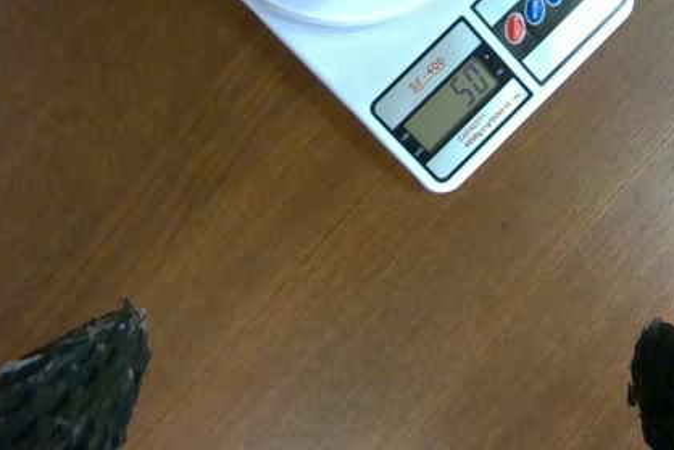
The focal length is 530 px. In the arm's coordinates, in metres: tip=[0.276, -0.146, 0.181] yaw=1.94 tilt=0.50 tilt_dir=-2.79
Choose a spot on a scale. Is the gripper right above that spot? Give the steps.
Scale: pixel (442, 37)
Spot straight below the gripper: (393, 236)
Offset right in the picture ≈ 0.024 m
Offset up in the picture ≈ 0.104 m
Picture right, in the arm's axes = (cos(yaw), sin(yaw)) = (cos(1.94), sin(1.94)) = (-0.361, 0.933)
Picture up, in the arm's axes = (-sin(yaw), cos(yaw)) = (-0.933, -0.361)
Move = offset right · picture right + offset up · picture up = 0.024 · (-0.361, 0.933) + 0.104 · (-0.933, -0.361) = (-0.106, -0.015) m
New position = tip + move = (0.276, -0.146) + (-0.106, -0.015) = (0.170, -0.161) m
Length of the move = √((-0.106)² + (-0.015)²) = 0.107 m
Lined up (within 0.02 m)? 0.107 ≥ 0.02, so no
